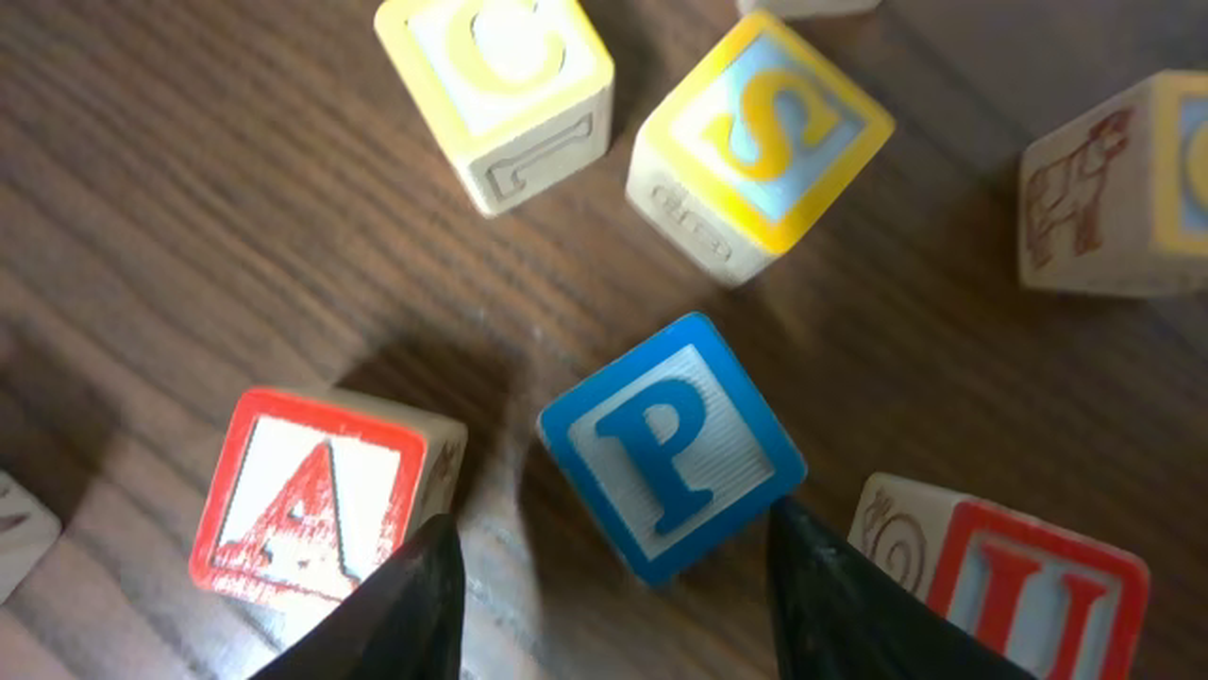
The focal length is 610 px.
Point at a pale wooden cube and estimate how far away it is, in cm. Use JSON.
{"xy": [1114, 176], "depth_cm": 10.1}
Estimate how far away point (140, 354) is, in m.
0.120
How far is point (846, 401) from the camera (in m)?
0.120
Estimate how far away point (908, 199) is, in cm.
12.5
